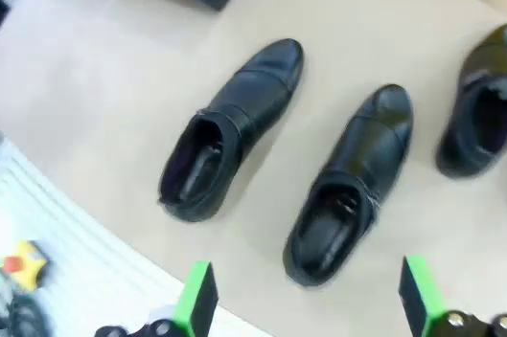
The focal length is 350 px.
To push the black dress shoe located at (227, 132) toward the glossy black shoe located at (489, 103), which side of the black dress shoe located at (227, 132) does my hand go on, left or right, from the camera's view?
Left
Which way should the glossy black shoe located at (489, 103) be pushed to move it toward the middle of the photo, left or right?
Left
